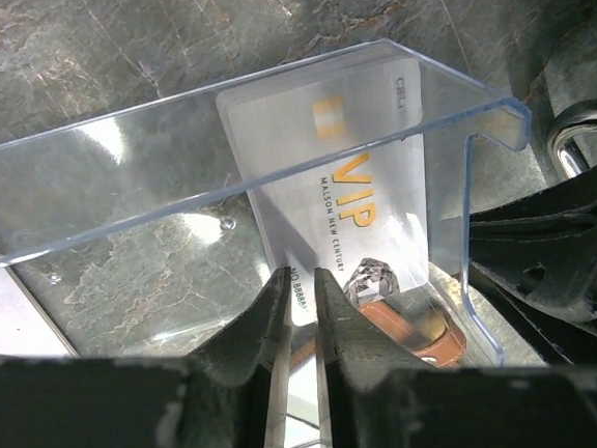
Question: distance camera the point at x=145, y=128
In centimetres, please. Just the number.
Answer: 13

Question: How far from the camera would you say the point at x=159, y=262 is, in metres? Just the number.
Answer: 0.16

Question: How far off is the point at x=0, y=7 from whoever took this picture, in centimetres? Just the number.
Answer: 11

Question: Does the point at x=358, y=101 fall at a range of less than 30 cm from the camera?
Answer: Yes.

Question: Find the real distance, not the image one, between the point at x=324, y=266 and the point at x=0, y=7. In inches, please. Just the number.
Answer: 4

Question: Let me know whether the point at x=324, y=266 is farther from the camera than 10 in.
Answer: No.

